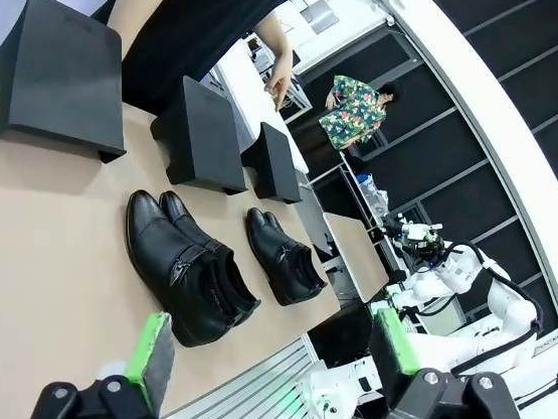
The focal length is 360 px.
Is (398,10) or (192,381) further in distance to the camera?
(398,10)

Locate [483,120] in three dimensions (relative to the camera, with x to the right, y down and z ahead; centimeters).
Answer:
(266.4, -117.5, 416.3)

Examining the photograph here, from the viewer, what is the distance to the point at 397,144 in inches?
197.29

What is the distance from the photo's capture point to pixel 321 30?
5183 mm

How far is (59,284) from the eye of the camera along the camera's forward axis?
0.40m

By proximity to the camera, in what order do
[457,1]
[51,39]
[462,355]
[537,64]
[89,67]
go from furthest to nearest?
[457,1]
[537,64]
[462,355]
[89,67]
[51,39]

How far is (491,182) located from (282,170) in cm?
428.3

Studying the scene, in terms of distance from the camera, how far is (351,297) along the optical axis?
7.082 ft

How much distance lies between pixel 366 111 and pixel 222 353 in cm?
309.0

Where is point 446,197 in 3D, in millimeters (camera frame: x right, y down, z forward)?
(2301, -168, 4648)

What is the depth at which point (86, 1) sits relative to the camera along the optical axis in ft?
7.12

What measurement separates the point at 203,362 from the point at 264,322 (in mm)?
244

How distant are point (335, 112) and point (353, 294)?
1876 millimetres

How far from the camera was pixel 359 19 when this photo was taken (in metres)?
5.01

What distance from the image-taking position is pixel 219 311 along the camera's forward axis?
512 mm

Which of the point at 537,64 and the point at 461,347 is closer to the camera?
the point at 461,347

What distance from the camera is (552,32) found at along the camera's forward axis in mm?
3596

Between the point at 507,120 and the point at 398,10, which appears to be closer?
the point at 507,120

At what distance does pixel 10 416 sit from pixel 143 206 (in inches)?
14.97

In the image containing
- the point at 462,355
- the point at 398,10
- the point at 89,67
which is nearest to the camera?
the point at 89,67

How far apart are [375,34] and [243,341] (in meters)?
5.58

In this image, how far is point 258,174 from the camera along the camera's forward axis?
1119mm

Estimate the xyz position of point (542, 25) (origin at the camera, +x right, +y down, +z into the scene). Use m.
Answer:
(3.675, -2.587, 3.667)
